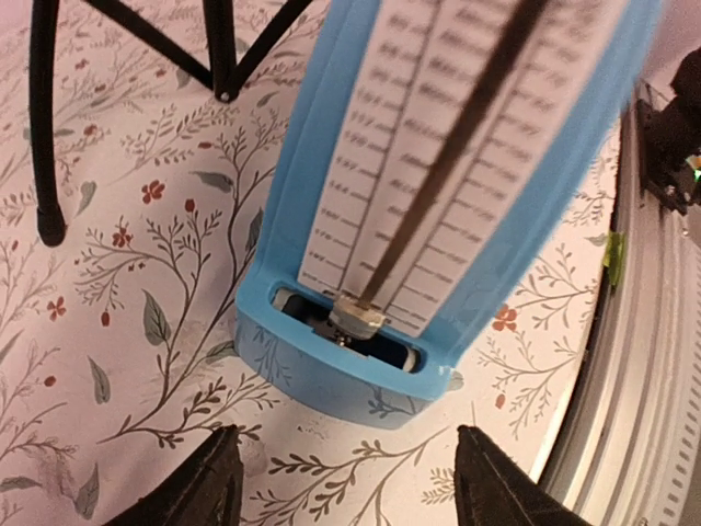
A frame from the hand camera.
How much distance separates the camera from pixel x=655, y=406?
18.8 cm
Say how far pixel x=410, y=300 is from pixel x=288, y=284.
4.1 cm
camera distance: pixel x=193, y=359 less than pixel x=288, y=284? Reply YES or NO.
NO
